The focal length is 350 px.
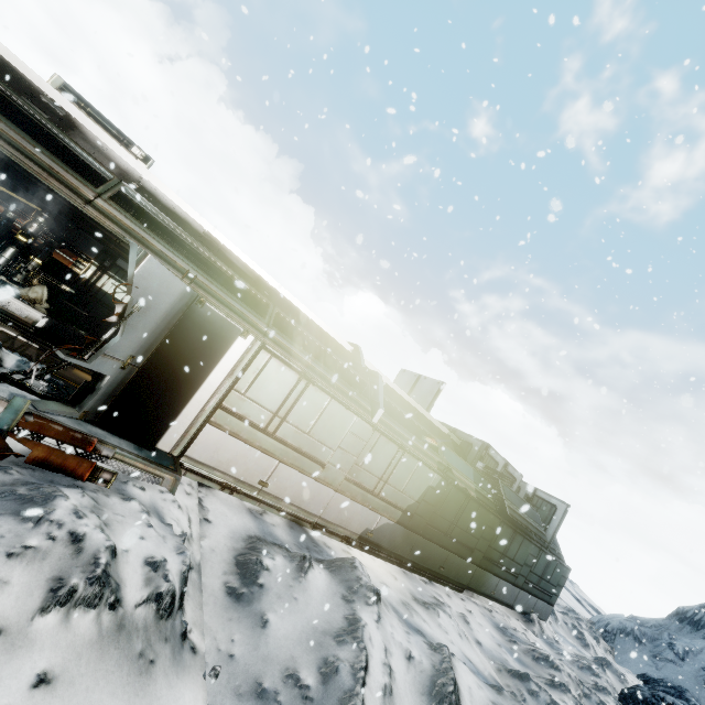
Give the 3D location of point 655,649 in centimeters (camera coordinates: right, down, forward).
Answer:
(1971, 1928, 2289)

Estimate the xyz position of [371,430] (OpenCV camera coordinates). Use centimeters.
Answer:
(48, 194, 881)

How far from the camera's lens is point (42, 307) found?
10.6 metres

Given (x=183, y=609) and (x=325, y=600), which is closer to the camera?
(x=183, y=609)

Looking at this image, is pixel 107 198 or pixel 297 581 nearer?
pixel 297 581

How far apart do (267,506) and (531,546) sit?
1172 cm

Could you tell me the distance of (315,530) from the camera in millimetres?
8445

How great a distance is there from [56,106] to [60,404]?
6051mm

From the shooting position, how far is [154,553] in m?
3.83

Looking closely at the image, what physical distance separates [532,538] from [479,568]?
3.71 m

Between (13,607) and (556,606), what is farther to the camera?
(556,606)

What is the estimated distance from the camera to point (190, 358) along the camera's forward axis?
6.53 m

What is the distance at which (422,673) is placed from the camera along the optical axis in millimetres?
5551

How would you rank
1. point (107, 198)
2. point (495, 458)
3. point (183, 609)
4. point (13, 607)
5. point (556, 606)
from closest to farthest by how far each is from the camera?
1. point (13, 607)
2. point (183, 609)
3. point (107, 198)
4. point (495, 458)
5. point (556, 606)

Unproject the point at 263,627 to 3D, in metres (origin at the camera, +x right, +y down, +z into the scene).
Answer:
(-1.17, 3.64, 4.67)

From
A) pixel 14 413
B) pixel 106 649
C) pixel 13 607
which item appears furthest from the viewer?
pixel 14 413

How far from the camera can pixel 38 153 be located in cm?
535

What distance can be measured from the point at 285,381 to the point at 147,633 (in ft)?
15.0

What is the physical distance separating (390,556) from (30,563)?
8.86 metres

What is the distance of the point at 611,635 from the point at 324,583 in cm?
2953

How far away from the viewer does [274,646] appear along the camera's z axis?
4512 mm

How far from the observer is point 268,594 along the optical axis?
5.14 m

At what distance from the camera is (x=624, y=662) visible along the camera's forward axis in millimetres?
22047
